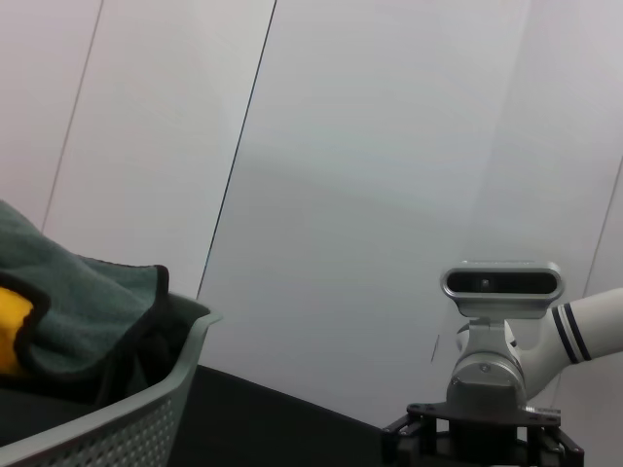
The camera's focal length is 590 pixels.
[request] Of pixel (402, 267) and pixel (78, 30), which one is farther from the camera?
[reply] Pixel (402, 267) sits farther back.
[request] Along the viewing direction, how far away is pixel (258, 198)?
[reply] Approximately 95.4 centimetres.
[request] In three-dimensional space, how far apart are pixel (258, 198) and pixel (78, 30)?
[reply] I get 34.9 centimetres.
